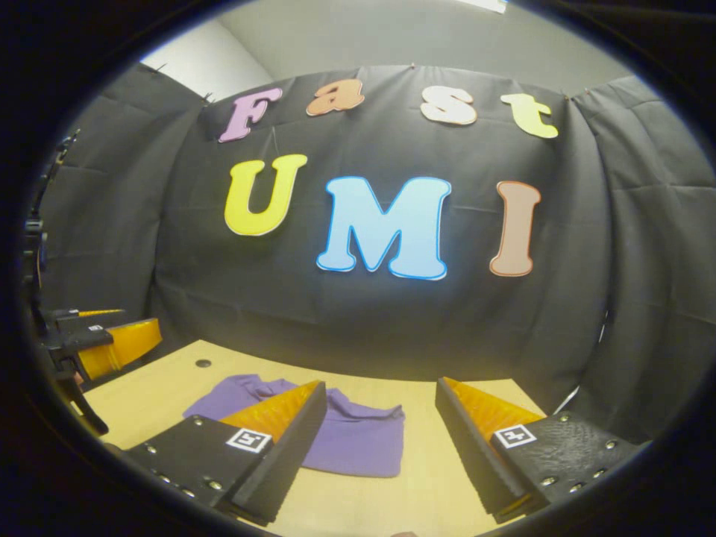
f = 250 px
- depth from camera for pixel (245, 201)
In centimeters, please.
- 69.7 centimeters.
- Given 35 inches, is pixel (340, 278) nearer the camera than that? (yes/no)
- Yes.
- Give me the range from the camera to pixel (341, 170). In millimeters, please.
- 645 millimeters.
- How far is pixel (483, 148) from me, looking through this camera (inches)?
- 21.9 inches.
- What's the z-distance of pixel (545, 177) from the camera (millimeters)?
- 512 millimeters.
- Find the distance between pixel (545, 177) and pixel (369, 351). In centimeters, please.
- 80.5 centimeters.
